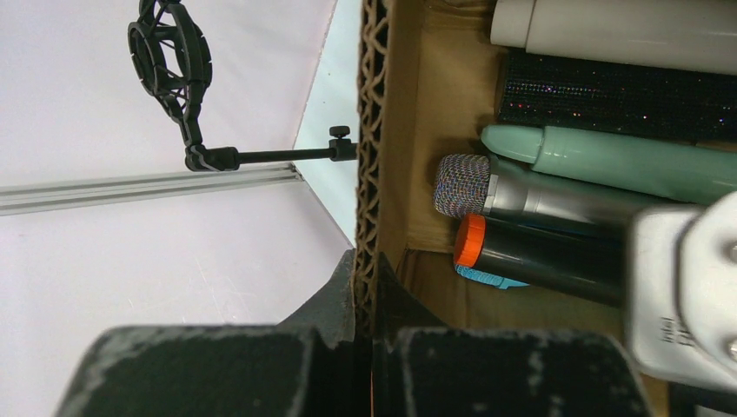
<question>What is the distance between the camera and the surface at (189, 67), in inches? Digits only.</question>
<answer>10.7</answer>
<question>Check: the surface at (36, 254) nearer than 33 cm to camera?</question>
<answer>no</answer>
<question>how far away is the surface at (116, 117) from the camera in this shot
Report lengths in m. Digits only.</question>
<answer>0.552</answer>
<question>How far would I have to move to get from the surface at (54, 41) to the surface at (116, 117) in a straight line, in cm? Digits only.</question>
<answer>12.1</answer>
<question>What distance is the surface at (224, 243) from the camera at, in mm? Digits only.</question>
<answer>650</answer>
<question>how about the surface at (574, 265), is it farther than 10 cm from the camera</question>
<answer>yes</answer>
